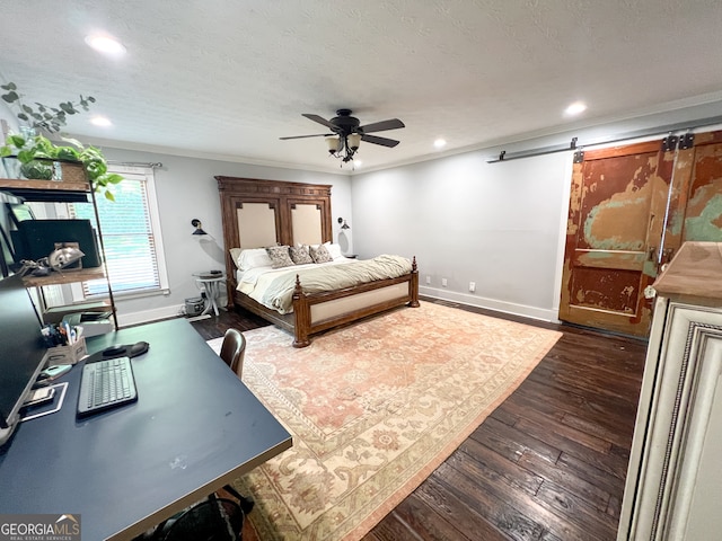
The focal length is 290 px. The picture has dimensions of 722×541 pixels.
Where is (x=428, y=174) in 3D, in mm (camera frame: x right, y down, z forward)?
(1148, -1650, 4902)

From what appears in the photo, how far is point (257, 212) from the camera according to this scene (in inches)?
193

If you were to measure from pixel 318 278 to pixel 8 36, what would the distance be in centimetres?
274

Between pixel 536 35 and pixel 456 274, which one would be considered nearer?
pixel 536 35

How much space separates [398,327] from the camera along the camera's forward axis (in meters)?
3.68

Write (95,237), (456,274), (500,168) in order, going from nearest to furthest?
(95,237) → (500,168) → (456,274)

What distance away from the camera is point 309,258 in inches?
199

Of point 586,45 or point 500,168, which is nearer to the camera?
point 586,45

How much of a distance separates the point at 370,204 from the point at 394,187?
0.71 meters

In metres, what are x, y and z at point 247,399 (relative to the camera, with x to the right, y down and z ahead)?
(-0.41, 0.47, 1.04)

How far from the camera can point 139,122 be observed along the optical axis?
118 inches

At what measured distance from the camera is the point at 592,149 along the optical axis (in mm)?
3268

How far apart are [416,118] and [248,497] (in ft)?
11.3

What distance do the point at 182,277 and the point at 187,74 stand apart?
10.2ft

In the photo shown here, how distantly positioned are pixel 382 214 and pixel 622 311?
390 cm

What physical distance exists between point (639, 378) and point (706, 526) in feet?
8.14

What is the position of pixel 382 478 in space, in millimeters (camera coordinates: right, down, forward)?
(121, 1142, 1573)

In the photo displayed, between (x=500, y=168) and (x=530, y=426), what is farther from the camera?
(x=500, y=168)

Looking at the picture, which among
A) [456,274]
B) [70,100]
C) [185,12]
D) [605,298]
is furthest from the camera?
[456,274]

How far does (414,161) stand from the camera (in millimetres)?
5023

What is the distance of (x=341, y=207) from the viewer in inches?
247

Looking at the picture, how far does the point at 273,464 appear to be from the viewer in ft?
5.47

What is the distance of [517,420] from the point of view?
2008 mm
